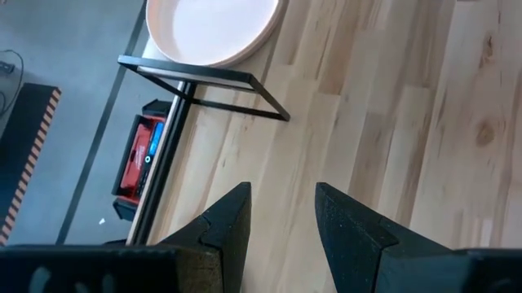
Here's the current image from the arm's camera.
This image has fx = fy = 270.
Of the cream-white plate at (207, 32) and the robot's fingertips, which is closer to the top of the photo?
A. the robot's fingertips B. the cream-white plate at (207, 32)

B

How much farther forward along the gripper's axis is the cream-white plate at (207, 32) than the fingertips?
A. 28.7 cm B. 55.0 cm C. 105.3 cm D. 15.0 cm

A

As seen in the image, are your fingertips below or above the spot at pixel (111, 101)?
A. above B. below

B

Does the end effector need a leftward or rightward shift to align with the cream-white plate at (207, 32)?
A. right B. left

B

